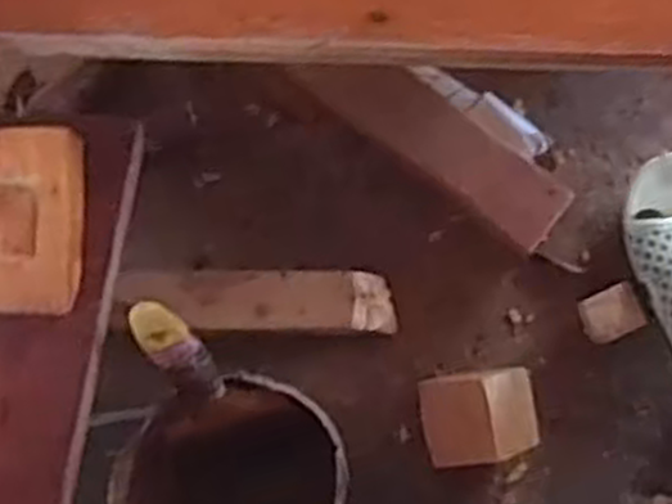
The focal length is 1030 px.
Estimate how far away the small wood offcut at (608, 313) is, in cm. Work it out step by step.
Endpoints: (582, 328), (640, 301)
Real span ≈ 4.0 cm
Apparent span = √((640 − 582)² + (328 − 301)²) = 64 px
Depth = focal length × real span / apparent span = 1030 × 4.0 / 64 = 64.4 cm
